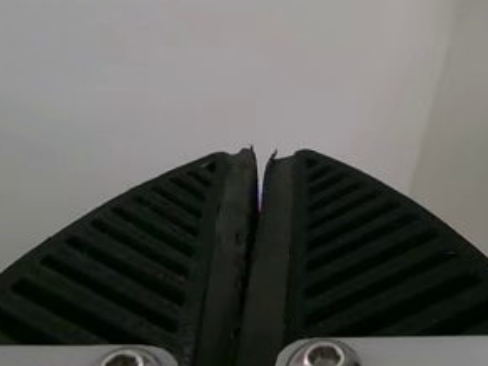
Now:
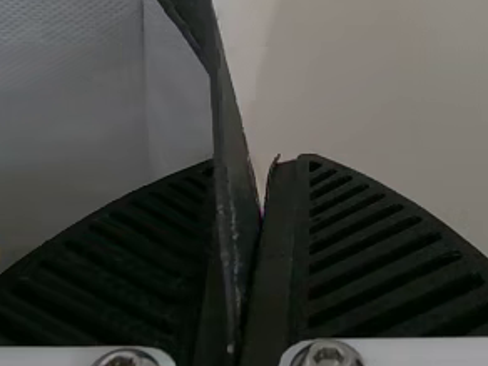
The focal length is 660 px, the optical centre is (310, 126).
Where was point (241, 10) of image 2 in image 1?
[388, 148]
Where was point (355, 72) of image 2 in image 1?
out of view
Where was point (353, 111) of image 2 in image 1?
out of view
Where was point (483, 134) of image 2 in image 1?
out of view
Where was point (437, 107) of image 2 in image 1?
out of view
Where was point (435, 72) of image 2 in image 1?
out of view
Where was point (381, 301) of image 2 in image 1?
on the gripper
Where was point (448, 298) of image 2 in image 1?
on the gripper
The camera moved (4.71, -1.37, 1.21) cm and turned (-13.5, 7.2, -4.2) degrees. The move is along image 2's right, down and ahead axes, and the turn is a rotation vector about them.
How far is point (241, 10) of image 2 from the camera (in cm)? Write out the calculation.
Same point in image 1: (388, 148)
Lens distortion: small
Without the rotation = (388, 148) rotated by (13.5, -7.2, 4.2) degrees = (309, -6)
Shift in x = 309 - 241 = 68 px
Pixels from centre = 309 - 310 = -1 px
Depth = (focal length * move right - pixels from centre * move ahead) / shift = (660 * 4.71 - (-1) * 1.21) / 68 = (3108.6 - (-1.21)) / 68 = 3109.81 / 68 = 45.7 cm
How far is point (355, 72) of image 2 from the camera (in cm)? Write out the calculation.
Same point in image 1: out of view, so can't triangulate
Estimated depth: about 39.7 cm
